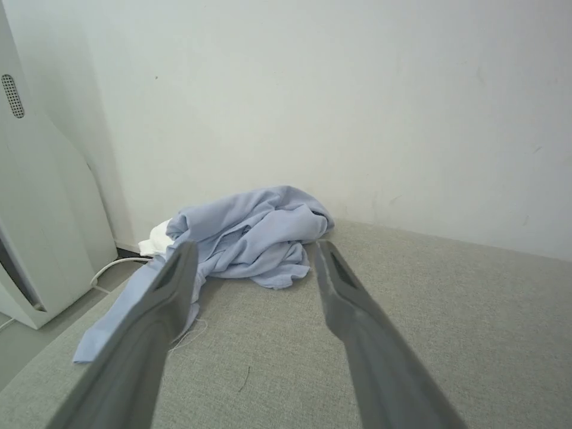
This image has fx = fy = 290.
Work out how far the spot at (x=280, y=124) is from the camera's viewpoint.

approximately 632 mm

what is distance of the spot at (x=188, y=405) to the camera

approximately 225 mm

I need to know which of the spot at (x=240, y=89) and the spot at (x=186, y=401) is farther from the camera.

the spot at (x=240, y=89)

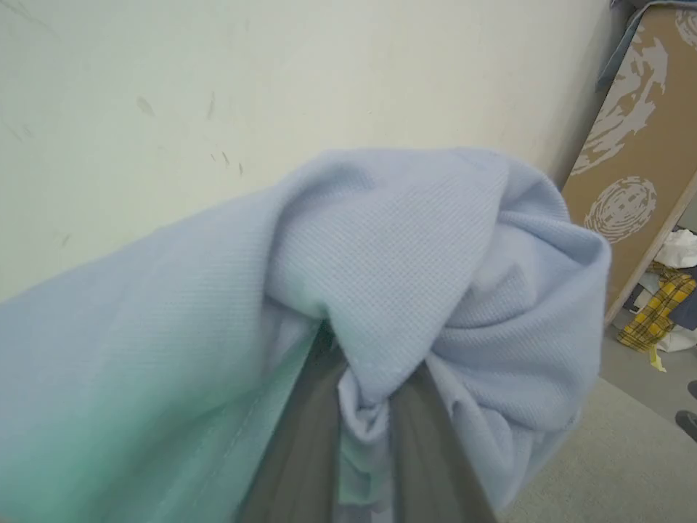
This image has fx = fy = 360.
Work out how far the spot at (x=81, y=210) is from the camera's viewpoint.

approximately 372 mm

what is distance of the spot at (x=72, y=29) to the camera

approximately 300 mm

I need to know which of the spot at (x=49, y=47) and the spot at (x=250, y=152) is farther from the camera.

the spot at (x=250, y=152)

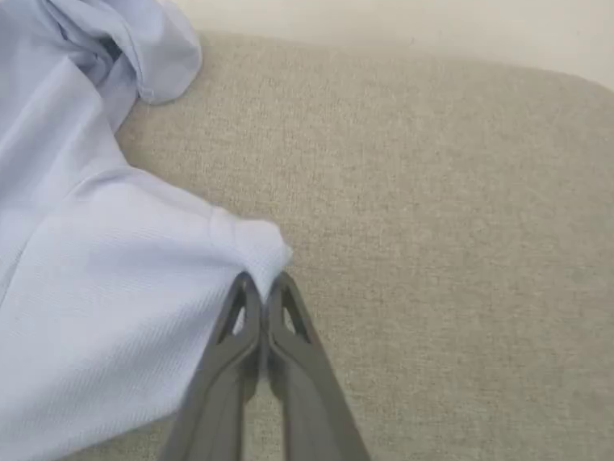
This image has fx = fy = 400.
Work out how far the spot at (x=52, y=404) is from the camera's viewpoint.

approximately 127 mm

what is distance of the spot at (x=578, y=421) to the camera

approximately 203 mm

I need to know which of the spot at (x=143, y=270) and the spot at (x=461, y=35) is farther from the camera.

the spot at (x=461, y=35)

